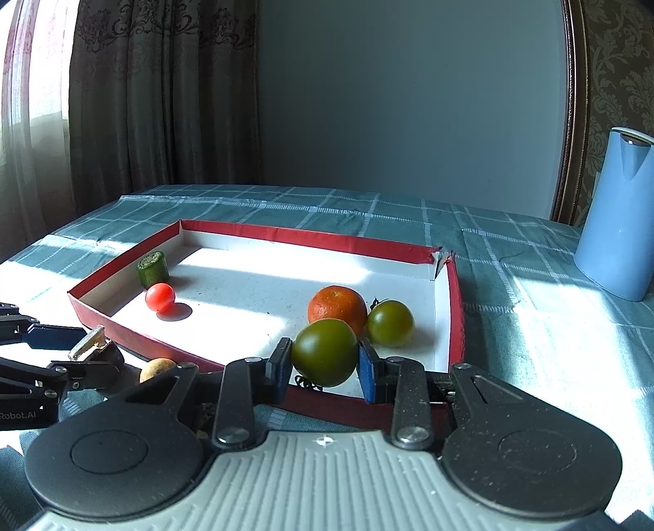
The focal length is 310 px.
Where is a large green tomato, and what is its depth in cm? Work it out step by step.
Location: (325, 349)
Endpoints: (306, 378), (347, 324)
Apparent span = √((347 − 306)² + (378 − 324)²) = 68 px
Actual span ≈ 3.0 cm
Depth = focal length × actual span / apparent span = 310 × 3.0 / 68 = 13.7 cm
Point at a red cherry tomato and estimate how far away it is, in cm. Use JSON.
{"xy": [160, 297], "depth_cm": 23.8}
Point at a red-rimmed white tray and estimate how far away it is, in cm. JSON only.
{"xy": [244, 282], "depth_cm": 29.5}
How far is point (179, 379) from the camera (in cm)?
7.5
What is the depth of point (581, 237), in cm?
35.6
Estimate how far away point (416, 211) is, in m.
0.518
